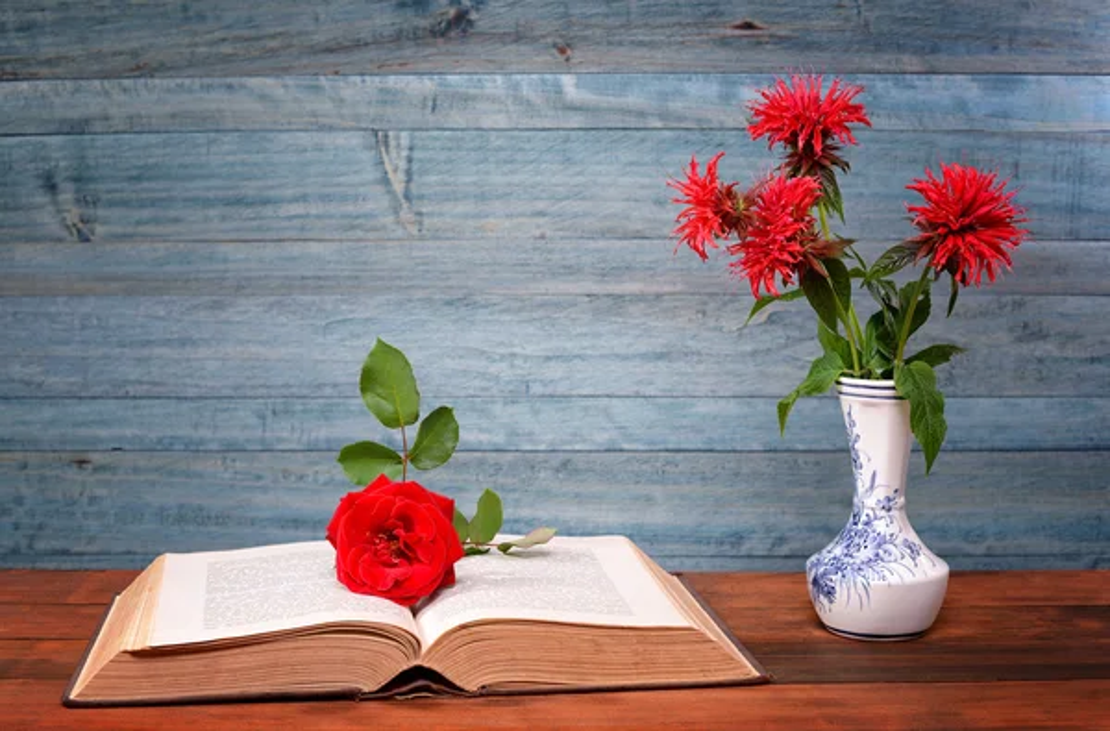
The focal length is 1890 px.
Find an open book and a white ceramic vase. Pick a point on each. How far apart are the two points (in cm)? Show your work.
Open book: at (391, 643), depth ≈ 103.3 cm
White ceramic vase: at (877, 530), depth ≈ 113.3 cm
Difference in the image plane ≈ 28.8 cm
Depth difference = 113.3 - 103.3 = 10.0 cm
Distance = sqrt(difference in the image plane^2 + depth difference^2) = sqrt(28.8^2 + 10.0^2) = 30.5 cm
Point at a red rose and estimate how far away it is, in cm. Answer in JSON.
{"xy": [394, 541], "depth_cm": 109.9}
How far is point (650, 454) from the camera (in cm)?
142.2
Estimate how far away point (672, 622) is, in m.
1.058
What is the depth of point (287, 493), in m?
1.425
